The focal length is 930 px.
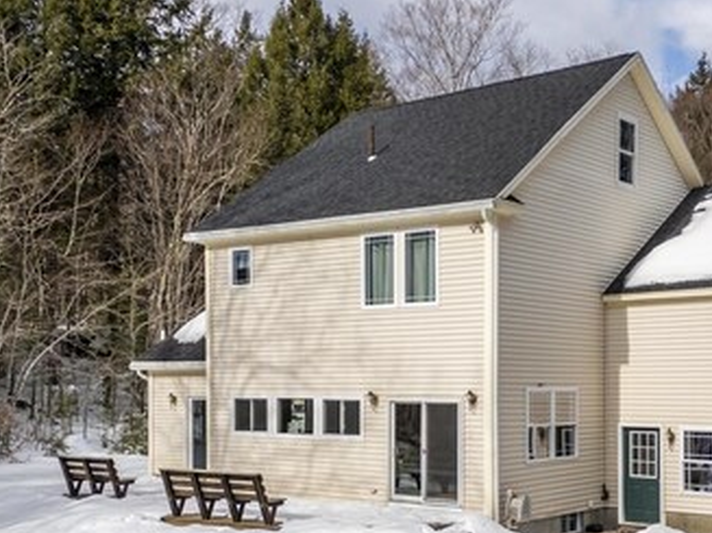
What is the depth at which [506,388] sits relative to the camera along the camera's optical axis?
15.0 metres

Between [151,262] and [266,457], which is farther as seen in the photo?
[151,262]

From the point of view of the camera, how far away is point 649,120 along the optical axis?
1885 cm

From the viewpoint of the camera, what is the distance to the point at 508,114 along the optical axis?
59.7ft

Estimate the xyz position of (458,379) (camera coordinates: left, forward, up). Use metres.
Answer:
(-1.69, 15.27, -1.87)

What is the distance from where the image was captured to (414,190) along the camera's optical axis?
16.6 metres

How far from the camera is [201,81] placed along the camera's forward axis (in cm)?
3522

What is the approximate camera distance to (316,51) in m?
39.1

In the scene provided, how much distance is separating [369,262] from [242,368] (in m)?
3.73

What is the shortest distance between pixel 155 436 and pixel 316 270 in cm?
664

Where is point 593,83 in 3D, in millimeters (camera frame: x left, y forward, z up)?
(-4489, 17517, 3461)

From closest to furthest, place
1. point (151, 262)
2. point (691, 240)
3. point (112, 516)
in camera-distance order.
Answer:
point (112, 516) < point (691, 240) < point (151, 262)

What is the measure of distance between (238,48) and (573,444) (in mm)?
29794

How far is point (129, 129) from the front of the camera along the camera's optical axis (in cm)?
3369

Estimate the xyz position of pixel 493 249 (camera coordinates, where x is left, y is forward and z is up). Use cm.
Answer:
(-222, 1499, 28)

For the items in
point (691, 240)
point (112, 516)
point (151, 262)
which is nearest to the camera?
point (112, 516)

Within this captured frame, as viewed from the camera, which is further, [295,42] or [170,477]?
[295,42]

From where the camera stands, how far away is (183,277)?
31.9 m

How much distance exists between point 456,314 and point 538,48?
89.3ft

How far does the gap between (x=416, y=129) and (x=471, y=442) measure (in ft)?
24.7

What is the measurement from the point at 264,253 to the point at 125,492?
5.16 m

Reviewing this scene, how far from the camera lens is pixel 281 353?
18.1 m
